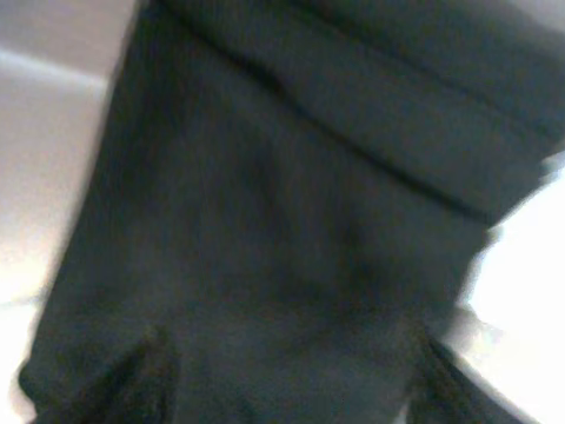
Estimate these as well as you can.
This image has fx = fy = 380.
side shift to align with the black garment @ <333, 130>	25 millimetres right
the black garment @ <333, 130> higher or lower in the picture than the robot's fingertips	higher
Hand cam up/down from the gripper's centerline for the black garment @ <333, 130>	up
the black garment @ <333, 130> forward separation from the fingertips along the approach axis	82 millimetres
